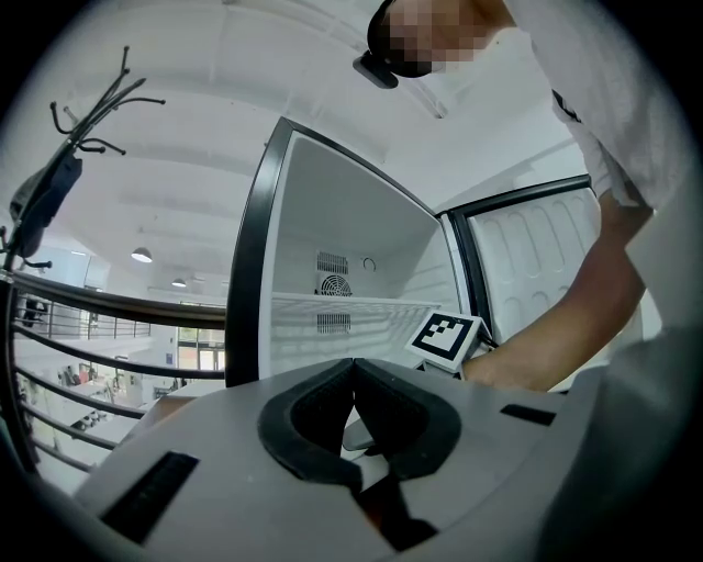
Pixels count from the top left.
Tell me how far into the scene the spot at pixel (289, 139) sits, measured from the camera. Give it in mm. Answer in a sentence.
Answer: In camera coordinates, the spot at pixel (289, 139) has a depth of 172 mm.
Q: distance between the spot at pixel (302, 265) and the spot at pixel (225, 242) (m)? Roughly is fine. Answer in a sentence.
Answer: A string stretched from the spot at pixel (302, 265) to the spot at pixel (225, 242) would measure 4.64 m.
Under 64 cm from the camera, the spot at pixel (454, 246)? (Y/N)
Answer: Y
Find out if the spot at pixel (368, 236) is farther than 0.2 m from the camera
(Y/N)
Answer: Y
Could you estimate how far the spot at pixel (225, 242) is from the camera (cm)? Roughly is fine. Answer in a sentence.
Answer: From the viewpoint of this photo, the spot at pixel (225, 242) is 363 cm away.
